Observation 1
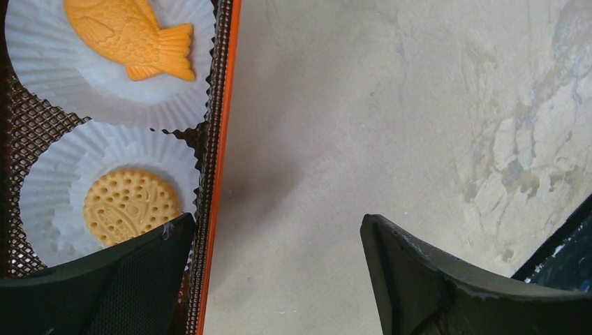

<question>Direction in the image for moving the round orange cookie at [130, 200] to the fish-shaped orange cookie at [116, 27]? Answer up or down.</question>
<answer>up</answer>
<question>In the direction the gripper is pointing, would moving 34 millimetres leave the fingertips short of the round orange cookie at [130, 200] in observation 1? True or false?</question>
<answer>false</answer>
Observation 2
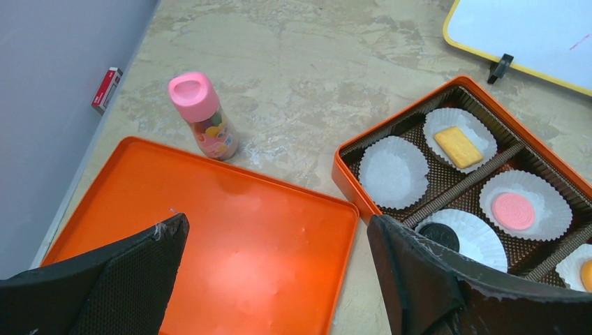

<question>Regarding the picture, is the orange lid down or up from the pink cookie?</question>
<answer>down</answer>
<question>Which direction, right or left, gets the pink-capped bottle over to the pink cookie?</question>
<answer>right</answer>
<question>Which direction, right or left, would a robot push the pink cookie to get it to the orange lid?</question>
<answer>left</answer>
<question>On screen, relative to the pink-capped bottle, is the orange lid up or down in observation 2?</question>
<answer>down</answer>
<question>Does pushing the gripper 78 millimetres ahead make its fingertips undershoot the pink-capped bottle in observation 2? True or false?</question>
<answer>true</answer>
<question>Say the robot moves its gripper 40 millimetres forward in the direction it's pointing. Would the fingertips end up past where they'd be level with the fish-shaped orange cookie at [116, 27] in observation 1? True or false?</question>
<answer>false</answer>
